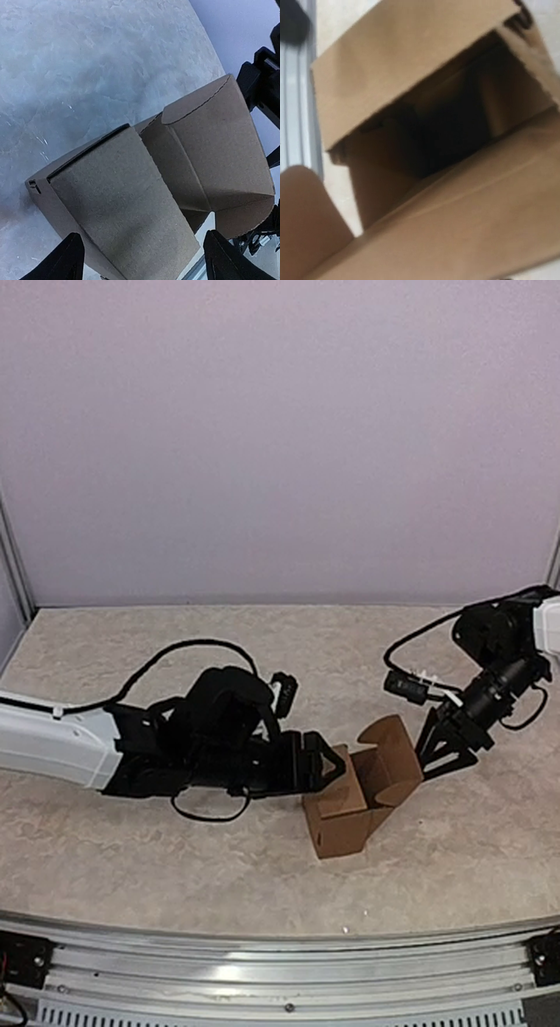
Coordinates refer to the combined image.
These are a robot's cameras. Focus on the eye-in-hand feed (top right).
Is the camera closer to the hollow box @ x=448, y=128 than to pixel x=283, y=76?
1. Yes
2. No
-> 1.
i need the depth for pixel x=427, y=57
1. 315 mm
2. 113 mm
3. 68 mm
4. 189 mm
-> 2.
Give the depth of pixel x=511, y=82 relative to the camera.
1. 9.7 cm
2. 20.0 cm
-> 2.
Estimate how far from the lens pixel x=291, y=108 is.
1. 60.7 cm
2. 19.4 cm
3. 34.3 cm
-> 3.
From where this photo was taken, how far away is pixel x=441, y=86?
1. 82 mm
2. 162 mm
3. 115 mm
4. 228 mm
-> 4.
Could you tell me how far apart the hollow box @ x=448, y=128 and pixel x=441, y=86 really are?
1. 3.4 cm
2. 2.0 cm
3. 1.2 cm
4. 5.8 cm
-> 1.
